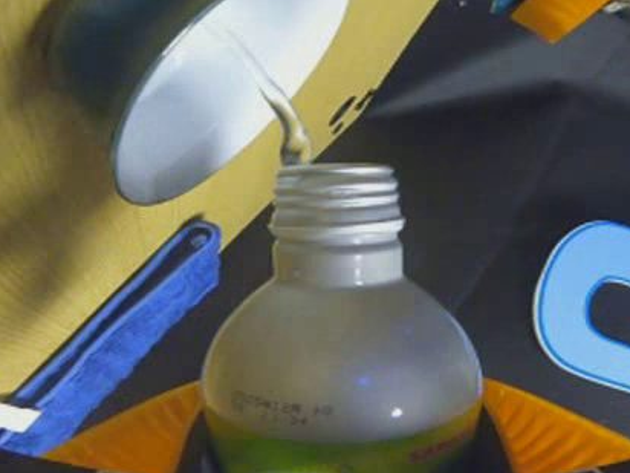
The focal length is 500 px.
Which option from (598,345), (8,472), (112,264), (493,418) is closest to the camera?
(8,472)

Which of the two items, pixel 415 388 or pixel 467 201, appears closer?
pixel 415 388

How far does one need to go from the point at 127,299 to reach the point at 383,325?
286 millimetres

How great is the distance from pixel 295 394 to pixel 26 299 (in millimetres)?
177

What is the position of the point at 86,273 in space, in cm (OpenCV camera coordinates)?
(-13.0, 2.6, 25.4)

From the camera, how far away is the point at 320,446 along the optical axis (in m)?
0.088

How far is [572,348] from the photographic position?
51.1cm

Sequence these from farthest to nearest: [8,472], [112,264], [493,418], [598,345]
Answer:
[598,345] > [112,264] > [493,418] > [8,472]

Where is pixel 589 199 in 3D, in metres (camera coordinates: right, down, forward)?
(0.345, -0.047, 0.539)

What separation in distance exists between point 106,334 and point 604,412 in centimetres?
55.7

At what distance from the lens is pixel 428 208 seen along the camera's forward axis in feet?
1.930

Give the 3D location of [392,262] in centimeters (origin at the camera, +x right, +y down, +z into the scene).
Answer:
(1.6, 0.6, 10.0)

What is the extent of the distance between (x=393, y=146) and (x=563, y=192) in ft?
0.755

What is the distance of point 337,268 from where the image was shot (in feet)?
0.314

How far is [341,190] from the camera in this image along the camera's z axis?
0.304 ft

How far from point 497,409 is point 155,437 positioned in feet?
0.279

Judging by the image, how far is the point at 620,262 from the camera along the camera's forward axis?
51.3cm

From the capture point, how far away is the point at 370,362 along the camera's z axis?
3.53 inches

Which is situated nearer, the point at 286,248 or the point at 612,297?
the point at 286,248

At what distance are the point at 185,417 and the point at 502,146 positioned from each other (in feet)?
1.861

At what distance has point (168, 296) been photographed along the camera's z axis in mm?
378

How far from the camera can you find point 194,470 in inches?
3.64
